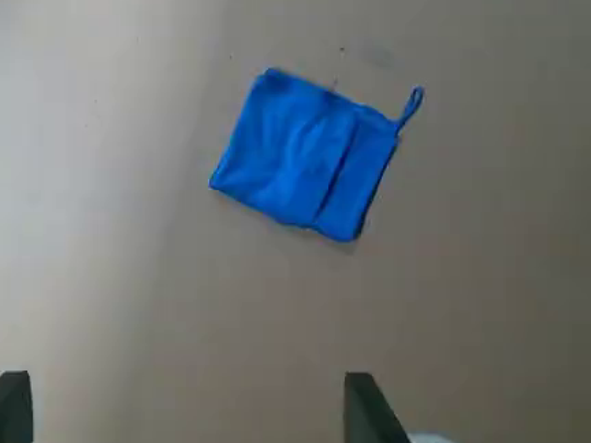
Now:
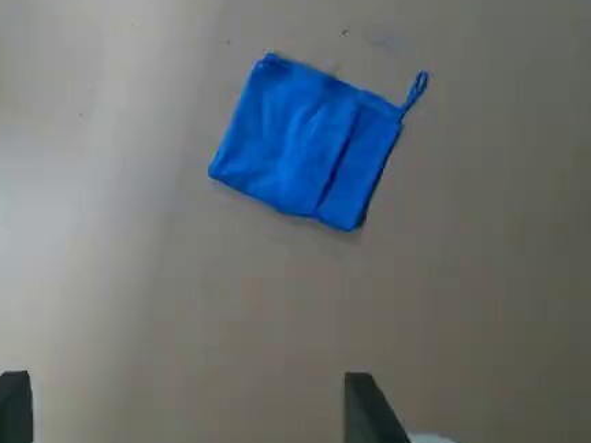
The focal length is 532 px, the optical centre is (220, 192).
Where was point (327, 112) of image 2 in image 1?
[325, 127]
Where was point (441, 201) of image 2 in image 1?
[436, 213]
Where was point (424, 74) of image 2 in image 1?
[420, 90]
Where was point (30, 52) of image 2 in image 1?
[38, 65]
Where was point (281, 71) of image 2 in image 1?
[280, 86]
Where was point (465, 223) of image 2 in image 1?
[460, 235]
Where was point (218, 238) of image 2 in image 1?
[218, 248]
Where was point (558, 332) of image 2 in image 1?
[551, 343]
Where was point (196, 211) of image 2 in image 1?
[197, 221]
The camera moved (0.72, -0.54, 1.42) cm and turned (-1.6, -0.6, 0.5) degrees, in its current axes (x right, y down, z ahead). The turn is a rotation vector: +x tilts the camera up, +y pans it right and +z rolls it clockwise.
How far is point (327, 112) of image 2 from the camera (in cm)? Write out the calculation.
Match in image 1: (325, 127)
Lens distortion: small
Without the rotation = (325, 127) rotated by (1.6, 0.6, -0.5) degrees = (331, 111)
Parallax in x = 331 - 327 = 4 px, too small to triangulate
Depth by eye: about 55.8 cm
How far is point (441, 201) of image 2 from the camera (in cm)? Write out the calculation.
Match in image 1: (436, 213)
Lens distortion: small
Without the rotation = (436, 213) rotated by (1.6, 0.6, -0.5) degrees = (442, 196)
Parallax in y = 196 - 201 = -5 px, too small to triangulate
Depth by eye: about 57.8 cm
